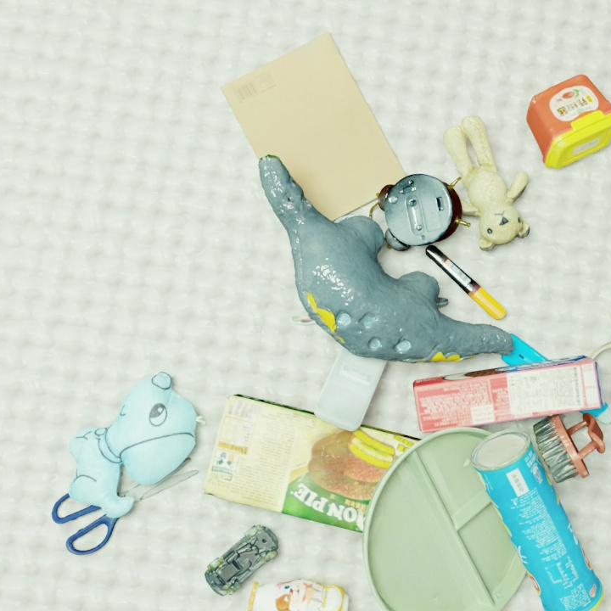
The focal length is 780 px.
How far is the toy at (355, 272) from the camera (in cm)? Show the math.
Edge pixels: (265, 156), (501, 354)
True span ≈ 34.1 cm
Span in the image = √((501 - 265)² + (354 - 156)²) = 308 px
Distance = focal length × true span / span in the image = 780 × 34.1 / 308 = 86.4 cm
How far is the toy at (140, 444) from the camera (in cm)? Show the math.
Edge pixels: (73, 498), (187, 400)
True span ≈ 17.1 cm
Span in the image = √((187 - 73)² + (498 - 400)²) = 150 px
Distance = focal length × true span / span in the image = 780 × 17.1 / 150 = 88.9 cm
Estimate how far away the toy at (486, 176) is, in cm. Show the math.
Edge pixels: (474, 116), (507, 243)
True span ≈ 15.5 cm
Span in the image = √((507 - 474)² + (243 - 116)²) = 131 px
Distance = focal length × true span / span in the image = 780 × 15.5 / 131 = 92.3 cm
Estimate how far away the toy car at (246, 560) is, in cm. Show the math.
Edge pixels: (211, 588), (274, 533)
True span ≈ 9.5 cm
Span in the image = √((274 - 211)² + (588 - 533)²) = 84 px
Distance = focal length × true span / span in the image = 780 × 9.5 / 84 = 88.2 cm
